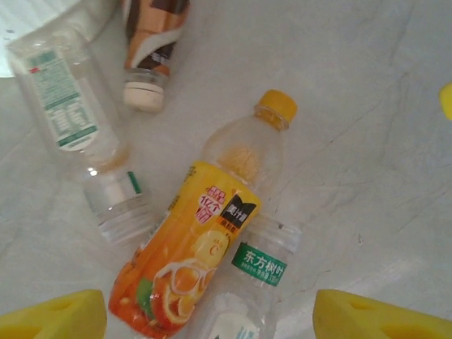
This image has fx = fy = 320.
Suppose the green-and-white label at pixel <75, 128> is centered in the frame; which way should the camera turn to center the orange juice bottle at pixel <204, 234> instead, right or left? right
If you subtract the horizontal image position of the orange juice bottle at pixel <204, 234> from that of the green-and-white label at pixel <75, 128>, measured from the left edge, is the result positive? no
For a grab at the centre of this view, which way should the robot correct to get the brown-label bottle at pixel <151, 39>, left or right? left
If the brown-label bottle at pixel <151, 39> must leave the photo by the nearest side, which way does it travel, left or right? left
